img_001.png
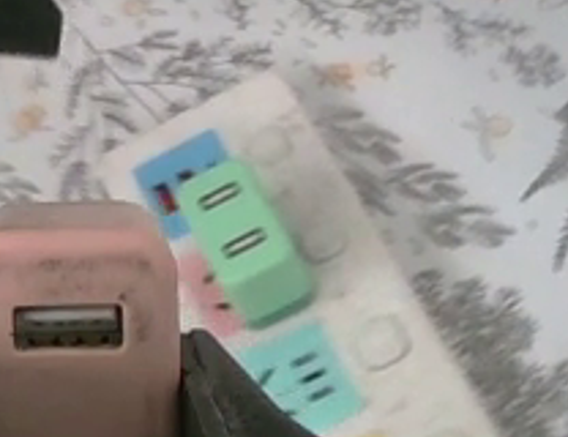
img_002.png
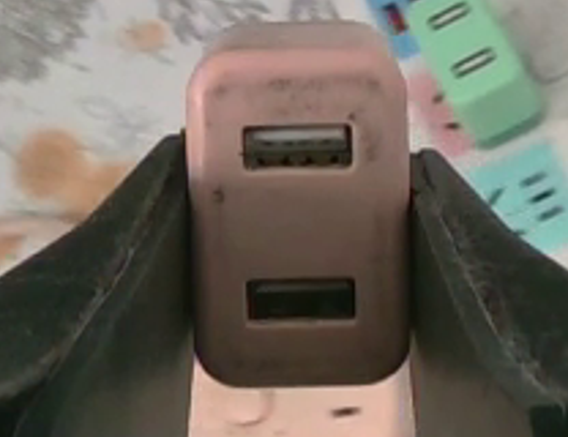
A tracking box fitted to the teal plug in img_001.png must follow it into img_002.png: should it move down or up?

up

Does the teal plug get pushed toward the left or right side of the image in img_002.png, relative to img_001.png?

right

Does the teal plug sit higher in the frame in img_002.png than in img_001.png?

yes

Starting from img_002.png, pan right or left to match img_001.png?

right

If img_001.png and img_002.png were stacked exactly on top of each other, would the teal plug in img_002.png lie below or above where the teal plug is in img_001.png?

above

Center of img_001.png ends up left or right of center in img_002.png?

right

